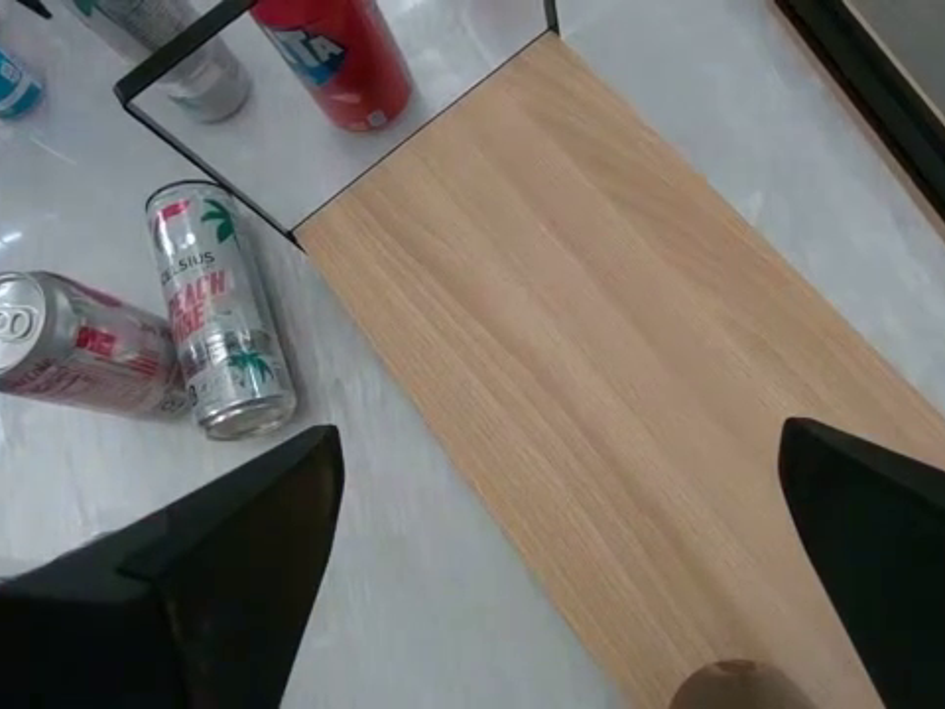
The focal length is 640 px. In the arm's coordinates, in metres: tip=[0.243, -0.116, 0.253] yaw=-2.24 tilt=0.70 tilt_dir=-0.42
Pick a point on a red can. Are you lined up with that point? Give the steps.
Red can: at (329, 32)
Spot straight below the gripper: (608, 526)
Error right in the image ≈ -0.136 m
Error up in the image ≈ 0.259 m
Image right, in the arm's axes = (cos(yaw), sin(yaw)) = (cos(-2.24), sin(-2.24)) = (-0.620, -0.784)
Image up, in the arm's axes = (-sin(yaw), cos(yaw)) = (0.784, -0.620)
Move = error right × image right + error up × image up = -0.136 × (-0.620, -0.784) + 0.259 × (0.784, -0.620) = (0.287, -0.054) m
Goal = tip + move = (0.243, -0.116) + (0.287, -0.054) = (0.530, -0.170) m
Distance to move = √(0.287² + (-0.054)²) = 0.292 m
Lined up (within 0.02 m)? 0.292 ≥ 0.02, so no
